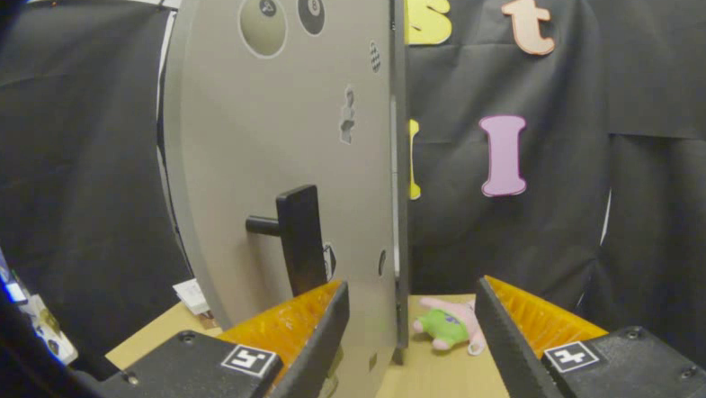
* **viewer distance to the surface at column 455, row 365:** 0.575 meters
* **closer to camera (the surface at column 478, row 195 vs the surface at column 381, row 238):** the surface at column 381, row 238
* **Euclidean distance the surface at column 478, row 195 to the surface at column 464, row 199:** 0.050 meters
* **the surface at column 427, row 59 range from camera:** 0.865 meters
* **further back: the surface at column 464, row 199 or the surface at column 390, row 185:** the surface at column 464, row 199
